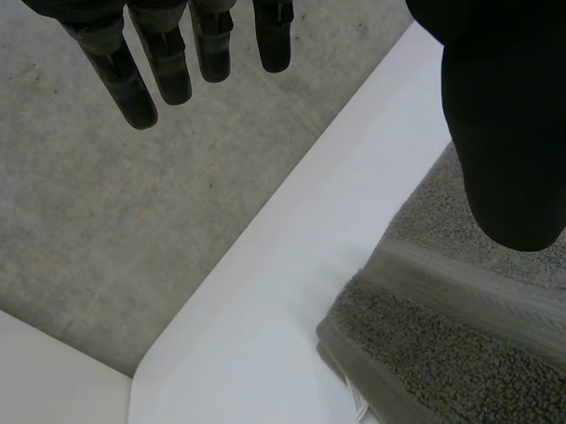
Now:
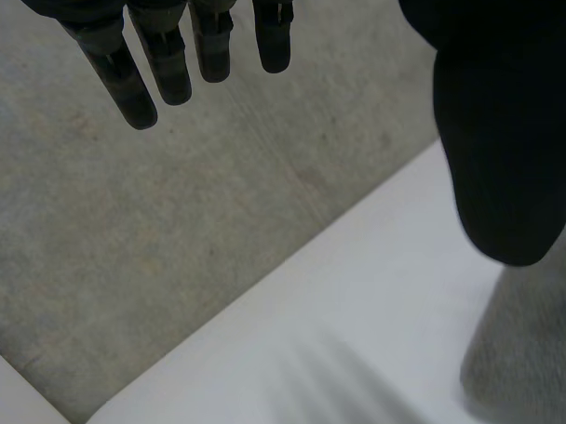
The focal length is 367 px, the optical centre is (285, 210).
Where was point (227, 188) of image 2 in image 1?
[210, 115]
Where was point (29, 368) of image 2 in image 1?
[66, 334]
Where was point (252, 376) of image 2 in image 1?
[284, 282]
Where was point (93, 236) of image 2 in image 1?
[87, 195]
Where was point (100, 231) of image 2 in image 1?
[92, 188]
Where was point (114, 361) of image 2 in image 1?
[145, 310]
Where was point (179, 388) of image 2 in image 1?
[214, 315]
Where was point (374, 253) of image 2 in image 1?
[377, 140]
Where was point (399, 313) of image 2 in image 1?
[418, 183]
